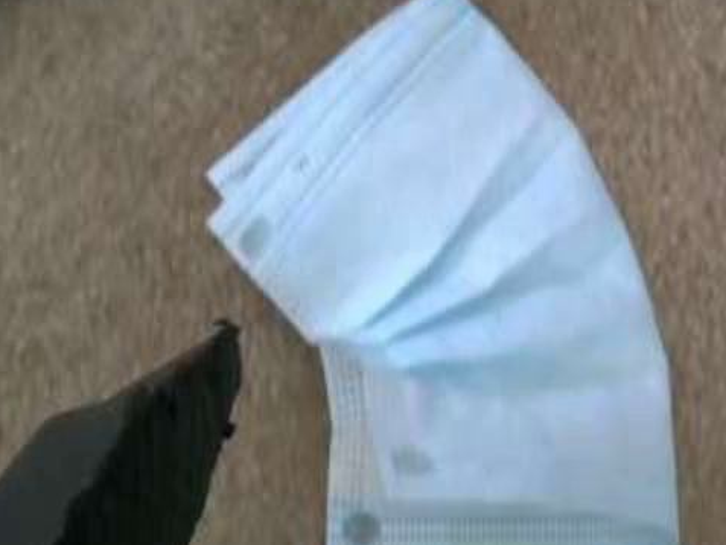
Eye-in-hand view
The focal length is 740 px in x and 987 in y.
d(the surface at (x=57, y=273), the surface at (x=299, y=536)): 0.08 m
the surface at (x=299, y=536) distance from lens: 0.17 m
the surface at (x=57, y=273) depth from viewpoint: 0.20 m
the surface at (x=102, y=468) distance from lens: 0.09 m
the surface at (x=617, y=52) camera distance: 0.20 m
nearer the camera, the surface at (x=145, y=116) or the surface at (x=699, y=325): the surface at (x=699, y=325)
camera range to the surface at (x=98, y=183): 0.20 m
